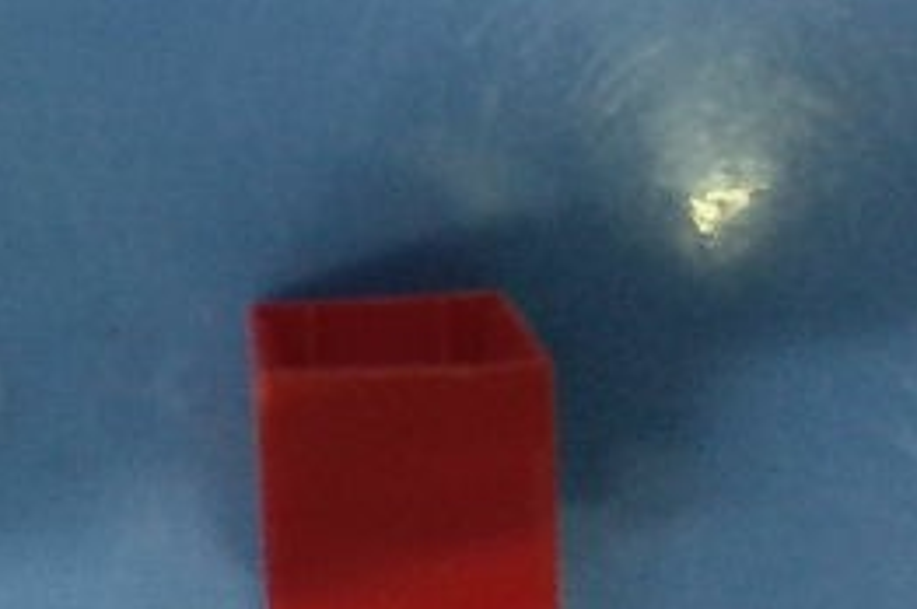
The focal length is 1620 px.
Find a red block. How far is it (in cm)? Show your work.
Pixel: (407, 442)
Endpoints: (269, 573), (555, 558)
Apparent size = sqrt((555 - 269)^2 + (573 - 558)^2) = 286 px
Real size ≈ 3.0 cm
Distance from the camera = focal length * real size / apparent size = 1620 * 3.0 / 286 = 17.0 cm
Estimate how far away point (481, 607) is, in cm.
17.2
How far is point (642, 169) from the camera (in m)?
0.199
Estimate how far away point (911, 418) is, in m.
0.203
